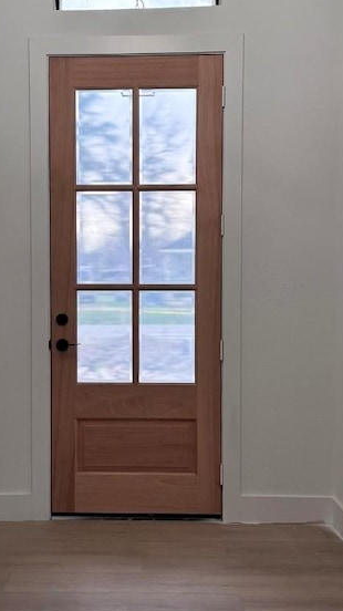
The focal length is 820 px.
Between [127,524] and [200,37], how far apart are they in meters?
2.41

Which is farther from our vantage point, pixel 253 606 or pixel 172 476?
pixel 172 476

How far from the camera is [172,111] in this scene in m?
4.07

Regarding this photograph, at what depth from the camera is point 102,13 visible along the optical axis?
4.00m

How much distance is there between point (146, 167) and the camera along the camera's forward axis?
4075 mm

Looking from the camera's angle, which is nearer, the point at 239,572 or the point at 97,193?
the point at 239,572

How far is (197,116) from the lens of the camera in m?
4.05

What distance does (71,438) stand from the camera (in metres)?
4.10

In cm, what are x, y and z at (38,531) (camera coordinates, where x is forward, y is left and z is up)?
(392, 64, -109)

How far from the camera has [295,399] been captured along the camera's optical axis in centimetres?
410

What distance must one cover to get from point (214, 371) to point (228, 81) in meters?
1.42

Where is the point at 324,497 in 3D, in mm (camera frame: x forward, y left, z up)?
(4121, -754, -950)

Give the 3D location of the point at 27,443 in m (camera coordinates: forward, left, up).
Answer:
(4.09, 0.73, -0.69)

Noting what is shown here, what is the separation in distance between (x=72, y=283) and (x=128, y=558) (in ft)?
4.44

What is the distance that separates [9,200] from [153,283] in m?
0.83

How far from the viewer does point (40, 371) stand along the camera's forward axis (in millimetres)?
4067

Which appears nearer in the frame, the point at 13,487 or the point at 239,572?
the point at 239,572

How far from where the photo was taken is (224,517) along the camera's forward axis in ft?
13.4

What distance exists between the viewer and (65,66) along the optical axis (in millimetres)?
4016

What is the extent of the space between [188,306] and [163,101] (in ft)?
3.34

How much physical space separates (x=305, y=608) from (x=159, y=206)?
6.50ft
